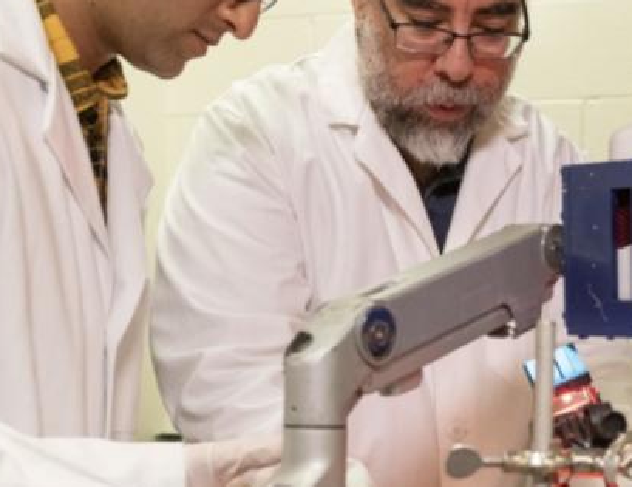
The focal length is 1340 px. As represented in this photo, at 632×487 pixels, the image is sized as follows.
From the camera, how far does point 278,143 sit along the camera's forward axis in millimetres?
1748

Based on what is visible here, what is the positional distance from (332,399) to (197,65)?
8.07ft

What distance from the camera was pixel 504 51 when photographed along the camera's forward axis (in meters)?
1.65

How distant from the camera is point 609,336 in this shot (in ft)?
3.14

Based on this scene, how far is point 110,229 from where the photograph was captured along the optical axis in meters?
1.30

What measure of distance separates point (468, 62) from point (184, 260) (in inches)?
16.4

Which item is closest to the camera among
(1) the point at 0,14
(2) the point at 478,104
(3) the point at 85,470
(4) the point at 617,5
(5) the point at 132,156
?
(3) the point at 85,470

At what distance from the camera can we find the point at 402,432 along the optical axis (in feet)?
5.40

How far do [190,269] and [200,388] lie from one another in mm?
177

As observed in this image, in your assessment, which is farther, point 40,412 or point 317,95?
point 317,95

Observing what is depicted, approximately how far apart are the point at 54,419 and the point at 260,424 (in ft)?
1.28

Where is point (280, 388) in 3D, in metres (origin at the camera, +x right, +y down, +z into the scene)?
(-0.04, 0.16, 1.51)

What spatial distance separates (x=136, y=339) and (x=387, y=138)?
23.4 inches

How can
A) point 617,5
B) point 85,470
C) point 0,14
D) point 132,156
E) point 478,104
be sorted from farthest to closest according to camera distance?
point 617,5 → point 478,104 → point 132,156 → point 0,14 → point 85,470

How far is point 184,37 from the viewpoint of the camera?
4.15 ft

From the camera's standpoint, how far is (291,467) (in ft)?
2.65

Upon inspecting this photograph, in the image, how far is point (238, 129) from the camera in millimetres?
1758

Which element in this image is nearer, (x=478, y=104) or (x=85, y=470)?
(x=85, y=470)

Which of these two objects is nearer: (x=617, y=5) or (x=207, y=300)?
(x=207, y=300)

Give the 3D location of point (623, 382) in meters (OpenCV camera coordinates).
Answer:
(0.37, 0.17, 1.63)

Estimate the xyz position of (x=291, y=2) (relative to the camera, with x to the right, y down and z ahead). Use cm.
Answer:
(-6, -54, 311)

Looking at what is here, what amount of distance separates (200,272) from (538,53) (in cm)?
147

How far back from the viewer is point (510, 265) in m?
0.94
